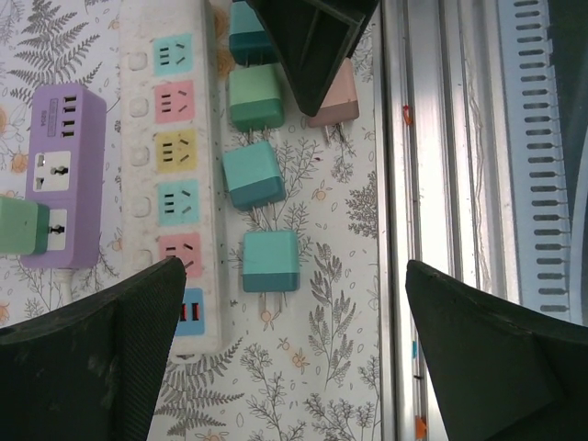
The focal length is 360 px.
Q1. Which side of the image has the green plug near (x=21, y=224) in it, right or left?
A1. left

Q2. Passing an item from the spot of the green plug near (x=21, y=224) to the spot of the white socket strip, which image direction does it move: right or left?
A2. right

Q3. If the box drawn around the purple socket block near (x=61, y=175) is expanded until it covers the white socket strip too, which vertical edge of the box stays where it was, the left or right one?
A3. left

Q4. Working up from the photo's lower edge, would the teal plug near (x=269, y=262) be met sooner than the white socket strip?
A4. yes

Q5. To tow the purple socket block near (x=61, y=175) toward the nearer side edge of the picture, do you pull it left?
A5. yes

